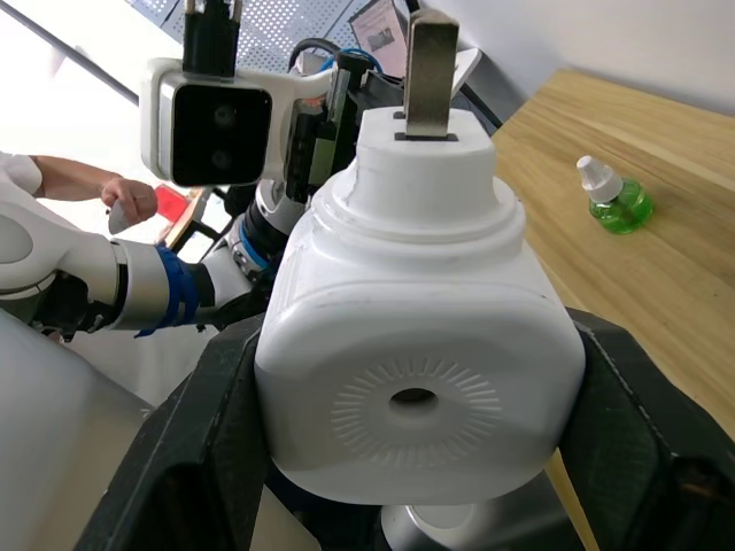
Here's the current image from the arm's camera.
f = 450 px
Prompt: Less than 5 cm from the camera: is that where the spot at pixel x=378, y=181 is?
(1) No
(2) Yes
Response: 1

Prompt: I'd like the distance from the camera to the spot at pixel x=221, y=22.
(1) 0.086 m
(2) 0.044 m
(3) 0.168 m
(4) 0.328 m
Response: 3

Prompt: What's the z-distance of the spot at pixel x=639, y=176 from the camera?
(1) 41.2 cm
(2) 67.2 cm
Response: 1

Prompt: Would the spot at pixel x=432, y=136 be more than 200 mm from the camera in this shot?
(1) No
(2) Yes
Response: 1

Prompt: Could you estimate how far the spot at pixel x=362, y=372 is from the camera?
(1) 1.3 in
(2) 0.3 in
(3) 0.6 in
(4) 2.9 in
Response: 4

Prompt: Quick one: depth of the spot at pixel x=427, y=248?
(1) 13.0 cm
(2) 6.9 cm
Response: 2

